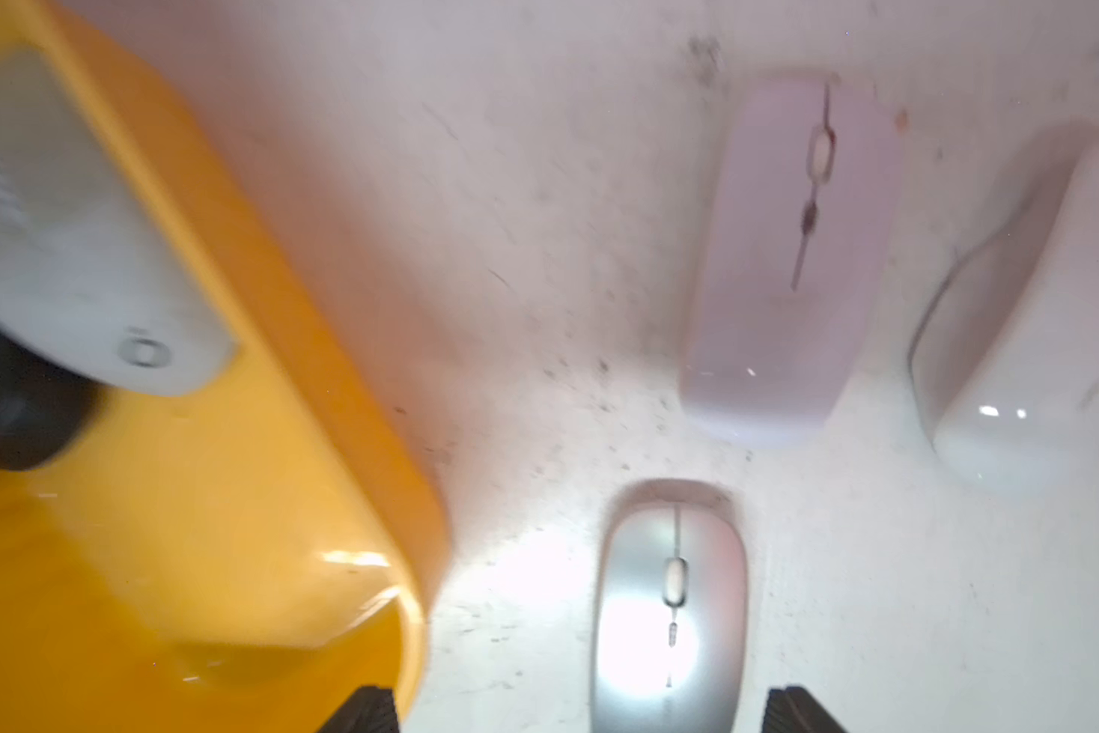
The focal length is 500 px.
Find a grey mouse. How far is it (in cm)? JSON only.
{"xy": [671, 620], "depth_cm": 19.6}
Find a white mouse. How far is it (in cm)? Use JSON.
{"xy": [801, 195], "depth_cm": 17.0}
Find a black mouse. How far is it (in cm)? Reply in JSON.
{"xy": [27, 395], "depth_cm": 17.2}
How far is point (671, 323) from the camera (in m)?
0.190
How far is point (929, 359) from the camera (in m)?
0.190
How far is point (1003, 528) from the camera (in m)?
0.202
